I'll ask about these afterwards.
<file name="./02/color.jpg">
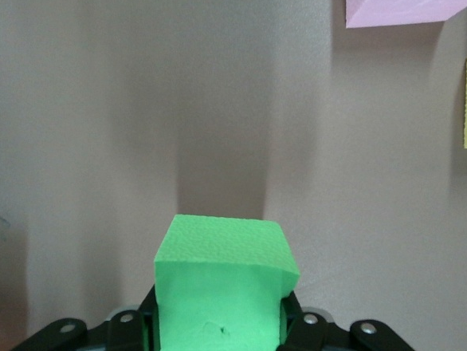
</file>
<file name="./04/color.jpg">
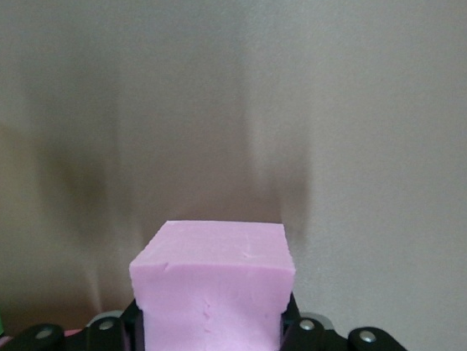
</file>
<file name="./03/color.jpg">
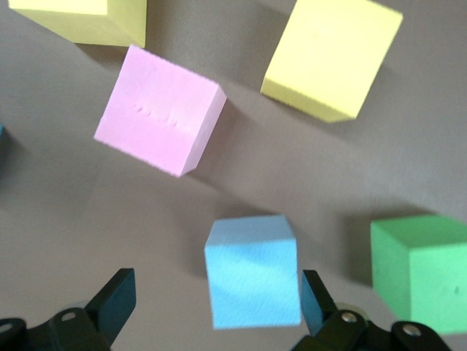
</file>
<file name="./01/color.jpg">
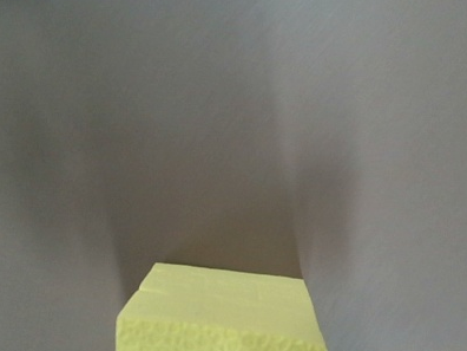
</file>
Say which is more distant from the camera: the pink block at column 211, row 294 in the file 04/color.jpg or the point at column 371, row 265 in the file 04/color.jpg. The point at column 371, row 265 in the file 04/color.jpg
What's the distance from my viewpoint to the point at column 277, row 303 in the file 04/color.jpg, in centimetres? 12.7 centimetres
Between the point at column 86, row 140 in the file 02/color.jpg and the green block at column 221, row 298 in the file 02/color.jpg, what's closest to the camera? The green block at column 221, row 298 in the file 02/color.jpg
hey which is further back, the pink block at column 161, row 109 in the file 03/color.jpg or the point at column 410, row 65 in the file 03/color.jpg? The point at column 410, row 65 in the file 03/color.jpg
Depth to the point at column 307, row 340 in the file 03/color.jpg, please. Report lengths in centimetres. 8.6 centimetres
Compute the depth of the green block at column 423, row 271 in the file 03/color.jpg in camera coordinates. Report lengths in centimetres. 18.1 centimetres
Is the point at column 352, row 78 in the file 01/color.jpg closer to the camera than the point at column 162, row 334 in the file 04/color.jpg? No
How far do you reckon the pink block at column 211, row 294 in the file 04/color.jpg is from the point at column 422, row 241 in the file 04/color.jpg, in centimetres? 12.1 centimetres
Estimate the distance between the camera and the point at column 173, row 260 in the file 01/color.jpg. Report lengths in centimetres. 18.6 centimetres
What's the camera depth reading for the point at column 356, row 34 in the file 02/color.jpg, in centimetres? 20.4 centimetres
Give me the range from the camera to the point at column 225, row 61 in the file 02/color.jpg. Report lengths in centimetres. 21.5 centimetres
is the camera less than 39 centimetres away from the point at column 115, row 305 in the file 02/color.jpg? Yes
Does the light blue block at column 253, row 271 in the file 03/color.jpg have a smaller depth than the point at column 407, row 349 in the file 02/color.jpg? No
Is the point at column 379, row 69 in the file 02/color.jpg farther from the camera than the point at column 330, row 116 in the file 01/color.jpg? Yes
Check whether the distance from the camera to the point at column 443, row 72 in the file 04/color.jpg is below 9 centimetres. No
